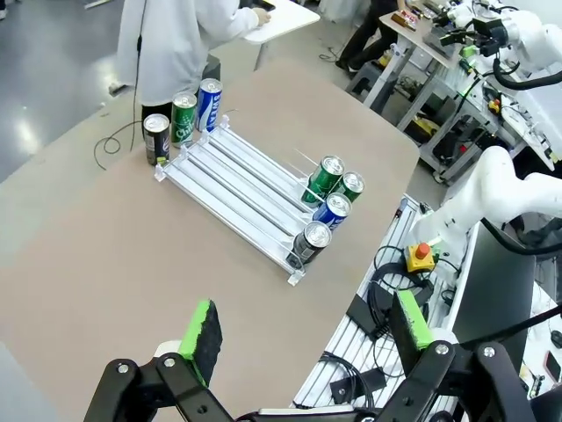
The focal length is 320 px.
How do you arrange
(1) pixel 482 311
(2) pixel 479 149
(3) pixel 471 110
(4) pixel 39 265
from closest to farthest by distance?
(4) pixel 39 265, (1) pixel 482 311, (3) pixel 471 110, (2) pixel 479 149

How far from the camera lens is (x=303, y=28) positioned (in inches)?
128.64

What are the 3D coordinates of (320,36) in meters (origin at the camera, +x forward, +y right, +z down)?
(3.264, 0.460, -2.040)

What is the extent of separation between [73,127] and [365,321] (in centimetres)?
195.4

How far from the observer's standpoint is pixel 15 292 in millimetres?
444

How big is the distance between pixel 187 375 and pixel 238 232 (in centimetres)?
55.6

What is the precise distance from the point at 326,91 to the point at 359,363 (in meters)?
0.84

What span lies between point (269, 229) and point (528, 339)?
1.04m

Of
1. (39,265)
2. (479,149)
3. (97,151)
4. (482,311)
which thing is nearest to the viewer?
(39,265)

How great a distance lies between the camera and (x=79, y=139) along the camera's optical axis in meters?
1.64

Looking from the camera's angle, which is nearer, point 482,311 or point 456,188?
point 482,311

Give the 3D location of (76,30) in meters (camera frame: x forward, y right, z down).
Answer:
(2.158, -1.882, -1.695)

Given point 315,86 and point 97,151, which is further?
point 97,151

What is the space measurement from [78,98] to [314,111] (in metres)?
1.79

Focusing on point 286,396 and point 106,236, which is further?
point 106,236

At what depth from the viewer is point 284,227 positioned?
68.7cm

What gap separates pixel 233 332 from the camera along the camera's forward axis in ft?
1.81

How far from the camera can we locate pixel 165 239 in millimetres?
601

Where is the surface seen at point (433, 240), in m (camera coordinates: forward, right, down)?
(0.925, 0.484, 0.085)

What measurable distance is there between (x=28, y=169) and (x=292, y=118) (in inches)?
63.13

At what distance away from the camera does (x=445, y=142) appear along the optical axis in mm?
2257

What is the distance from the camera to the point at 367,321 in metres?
0.79

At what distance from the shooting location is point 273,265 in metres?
0.64
